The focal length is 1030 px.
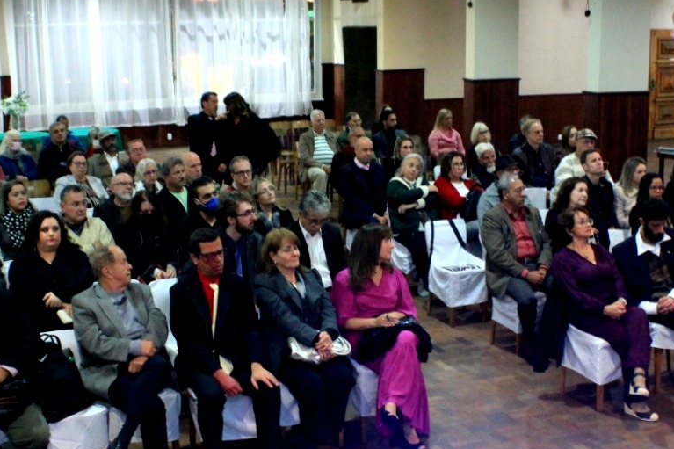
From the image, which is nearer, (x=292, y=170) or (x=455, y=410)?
(x=455, y=410)

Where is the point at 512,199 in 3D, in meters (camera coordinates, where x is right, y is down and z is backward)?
(1.11, -0.16, -6.51)

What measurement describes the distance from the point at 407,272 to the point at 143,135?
999 cm

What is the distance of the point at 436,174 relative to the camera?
911 centimetres

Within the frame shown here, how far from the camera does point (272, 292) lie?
16.4ft

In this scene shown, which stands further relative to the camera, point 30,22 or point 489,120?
point 30,22

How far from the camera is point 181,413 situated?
5.25 meters

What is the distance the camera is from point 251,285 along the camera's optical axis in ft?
17.1

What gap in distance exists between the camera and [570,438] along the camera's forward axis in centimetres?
518

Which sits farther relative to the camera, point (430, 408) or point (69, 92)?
point (69, 92)

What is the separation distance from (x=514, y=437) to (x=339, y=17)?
1263 cm

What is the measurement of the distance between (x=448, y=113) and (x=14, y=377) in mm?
6505

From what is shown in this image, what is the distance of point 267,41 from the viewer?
57.2ft

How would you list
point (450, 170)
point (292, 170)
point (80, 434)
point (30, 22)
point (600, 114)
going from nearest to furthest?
point (80, 434)
point (450, 170)
point (600, 114)
point (292, 170)
point (30, 22)

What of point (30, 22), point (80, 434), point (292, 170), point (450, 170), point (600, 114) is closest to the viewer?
point (80, 434)

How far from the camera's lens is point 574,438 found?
204 inches

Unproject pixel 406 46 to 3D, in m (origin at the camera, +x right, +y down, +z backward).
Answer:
(1.03, -2.64, -15.24)

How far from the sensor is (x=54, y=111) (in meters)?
16.2

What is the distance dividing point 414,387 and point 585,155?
348 centimetres

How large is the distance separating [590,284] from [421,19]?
10284 mm

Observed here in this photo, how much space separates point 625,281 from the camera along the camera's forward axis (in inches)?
229

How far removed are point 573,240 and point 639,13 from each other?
6.16 metres

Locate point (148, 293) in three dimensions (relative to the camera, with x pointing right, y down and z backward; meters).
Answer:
(-0.91, 0.33, -4.89)
